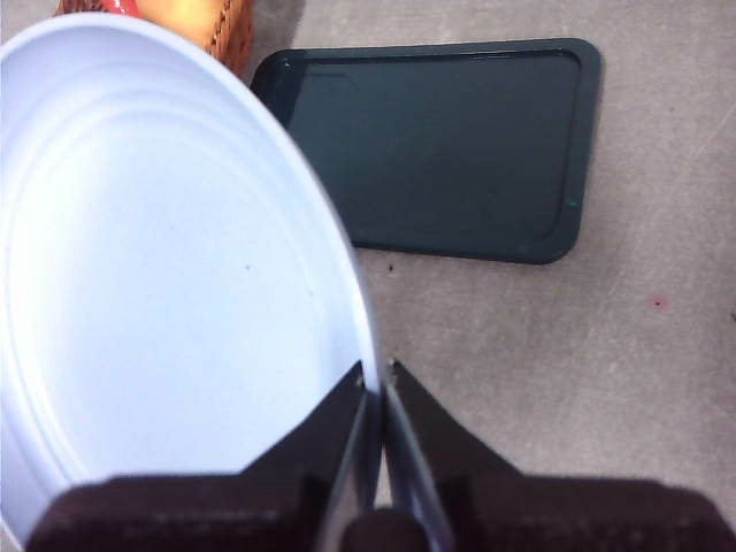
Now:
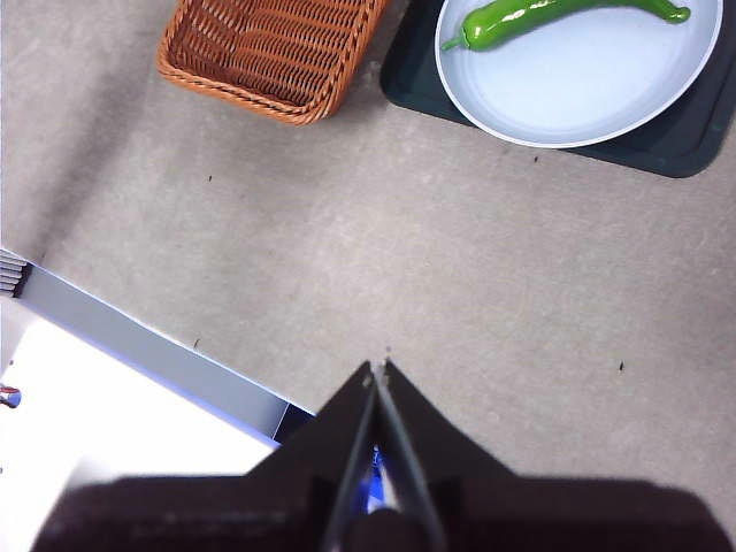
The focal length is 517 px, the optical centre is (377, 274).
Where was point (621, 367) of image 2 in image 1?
hidden
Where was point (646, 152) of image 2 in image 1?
[504, 240]
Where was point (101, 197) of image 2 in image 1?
out of view
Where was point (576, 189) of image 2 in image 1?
[438, 294]
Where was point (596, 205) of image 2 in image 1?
[463, 309]
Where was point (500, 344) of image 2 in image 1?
hidden
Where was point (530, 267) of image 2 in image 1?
hidden
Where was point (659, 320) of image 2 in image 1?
[561, 439]
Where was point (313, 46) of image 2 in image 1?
hidden
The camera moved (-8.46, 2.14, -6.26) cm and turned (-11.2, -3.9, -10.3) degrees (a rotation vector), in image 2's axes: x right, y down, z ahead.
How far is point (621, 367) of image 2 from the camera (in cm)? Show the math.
In image 1: hidden, so can't triangulate
Estimated depth ~ 35.6 cm
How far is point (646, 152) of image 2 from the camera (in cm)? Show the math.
In image 1: (504, 240)
Lens distortion: small
Without the rotation = (504, 240) rotated by (11.2, 3.9, 10.3) degrees = (560, 163)
Shift in x = 560 - 646 = -86 px
Pixels from centre = 560 - 377 = 183 px
Depth = (focal length * move right - pixels from centre * move ahead) / shift = (517 * (-8.46) - 183 * (-6.26)) / (-86) = (-4373.82 - (-1145.58)) / (-86) = -3228.24 / (-86) = 37.5 cm
